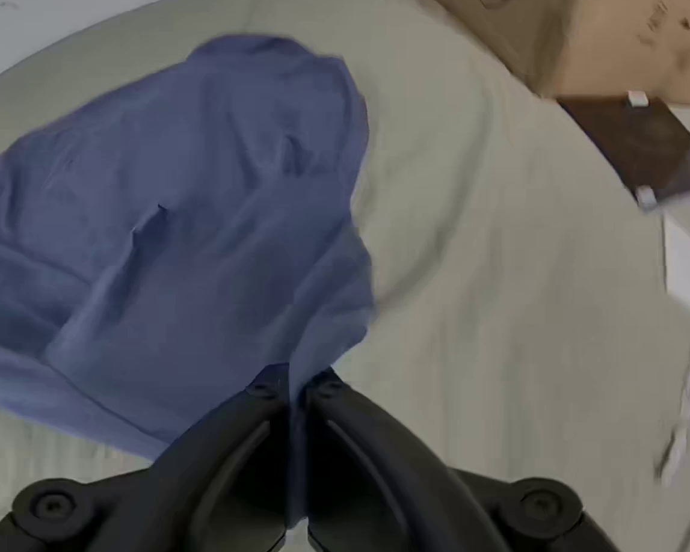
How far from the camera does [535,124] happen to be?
11.62 inches

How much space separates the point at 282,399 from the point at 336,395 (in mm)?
15

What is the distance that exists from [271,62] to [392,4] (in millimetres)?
278

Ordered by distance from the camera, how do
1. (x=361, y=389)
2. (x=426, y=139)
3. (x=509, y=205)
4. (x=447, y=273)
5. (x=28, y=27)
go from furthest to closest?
1. (x=28, y=27)
2. (x=426, y=139)
3. (x=509, y=205)
4. (x=447, y=273)
5. (x=361, y=389)

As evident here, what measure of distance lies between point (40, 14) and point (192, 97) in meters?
0.715

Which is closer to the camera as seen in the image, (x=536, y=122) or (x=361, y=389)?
(x=361, y=389)

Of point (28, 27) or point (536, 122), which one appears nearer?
point (536, 122)

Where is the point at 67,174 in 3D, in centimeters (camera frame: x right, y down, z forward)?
(-27.1, -9.2, 24.8)

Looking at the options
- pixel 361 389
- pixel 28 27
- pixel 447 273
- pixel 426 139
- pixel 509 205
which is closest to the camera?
pixel 361 389

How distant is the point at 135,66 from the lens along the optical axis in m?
0.365

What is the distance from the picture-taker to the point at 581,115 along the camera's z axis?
0.308m

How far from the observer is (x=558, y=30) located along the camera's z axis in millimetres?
250

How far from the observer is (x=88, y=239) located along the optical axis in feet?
0.747

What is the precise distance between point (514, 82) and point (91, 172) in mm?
470

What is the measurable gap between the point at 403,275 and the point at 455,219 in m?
0.062

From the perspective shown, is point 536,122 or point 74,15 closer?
point 536,122

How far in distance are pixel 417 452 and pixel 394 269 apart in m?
0.166

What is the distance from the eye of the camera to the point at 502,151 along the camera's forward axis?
27.8cm

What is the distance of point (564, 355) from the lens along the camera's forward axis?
203 mm

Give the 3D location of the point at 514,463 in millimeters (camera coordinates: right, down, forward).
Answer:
(106, 116, 177)

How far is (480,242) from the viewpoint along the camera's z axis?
238mm

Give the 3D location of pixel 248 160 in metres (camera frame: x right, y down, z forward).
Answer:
(-0.077, -0.092, 0.256)

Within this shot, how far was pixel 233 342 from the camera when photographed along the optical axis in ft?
0.669
